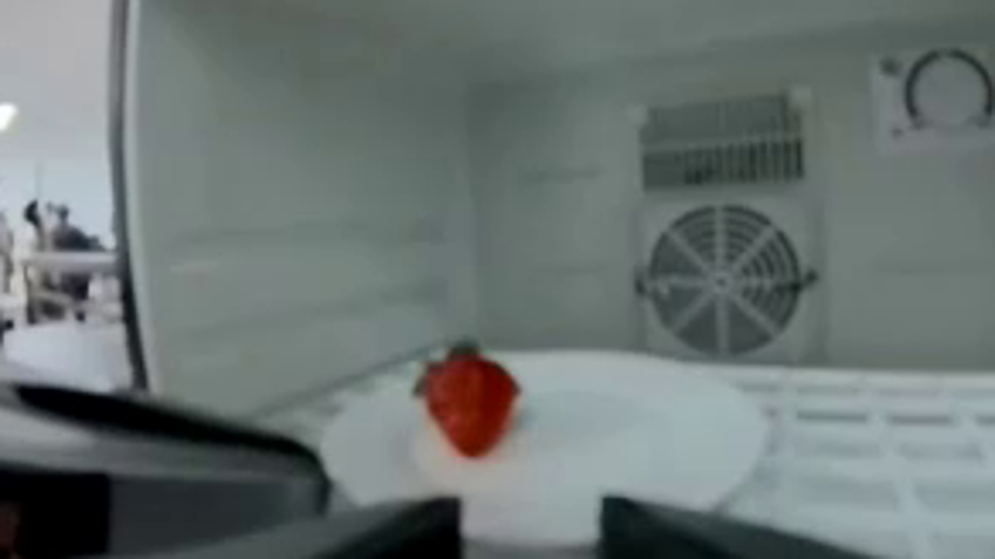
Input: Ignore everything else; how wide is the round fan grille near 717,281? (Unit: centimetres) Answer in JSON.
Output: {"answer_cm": 8.5}
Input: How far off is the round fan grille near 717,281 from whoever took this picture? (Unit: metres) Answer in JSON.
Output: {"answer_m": 0.259}
